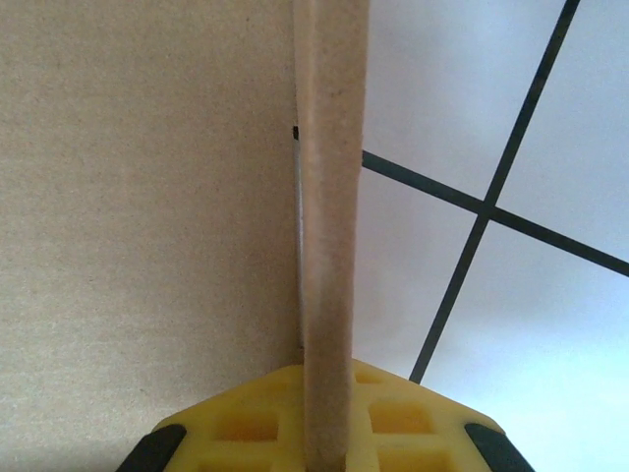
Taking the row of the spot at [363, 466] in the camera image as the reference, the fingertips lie above it.
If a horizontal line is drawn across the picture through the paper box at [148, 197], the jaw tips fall below it.
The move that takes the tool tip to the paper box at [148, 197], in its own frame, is 4.1cm left, 4.0cm up and 1.9cm forward.
